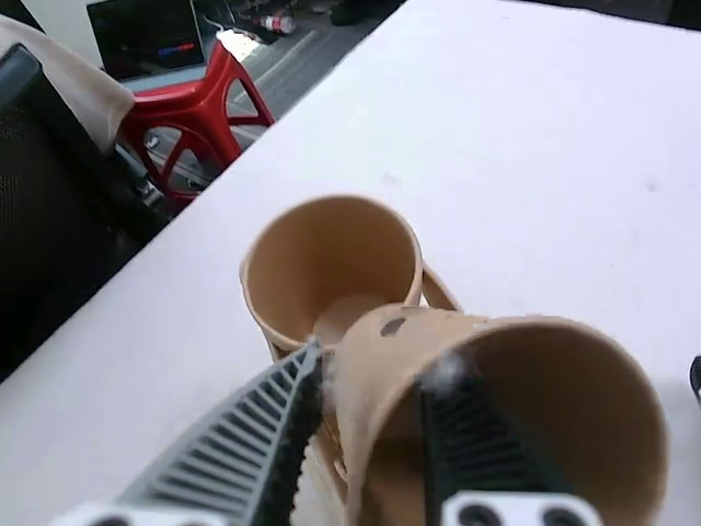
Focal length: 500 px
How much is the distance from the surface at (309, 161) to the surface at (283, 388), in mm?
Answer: 329 millimeters
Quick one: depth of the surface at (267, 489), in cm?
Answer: 8.7 centimeters
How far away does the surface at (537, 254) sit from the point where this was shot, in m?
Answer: 0.352 meters
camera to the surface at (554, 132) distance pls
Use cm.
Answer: 39.7 centimeters
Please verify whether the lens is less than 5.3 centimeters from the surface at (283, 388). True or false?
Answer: false
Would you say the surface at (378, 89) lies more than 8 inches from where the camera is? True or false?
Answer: true
